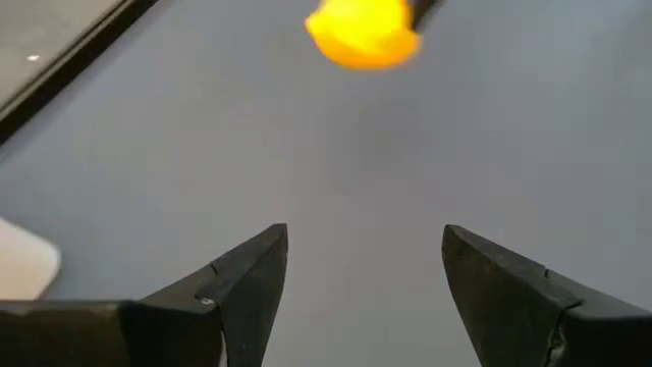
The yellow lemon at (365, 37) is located 164 millimeters from the end effector's fingertips.
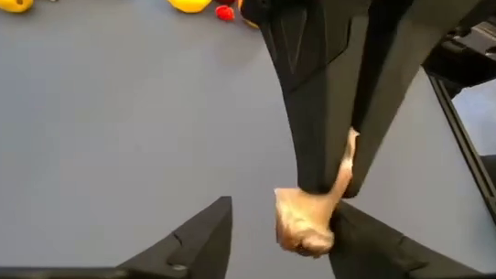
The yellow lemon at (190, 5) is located 433 millimeters from the end effector's fingertips.
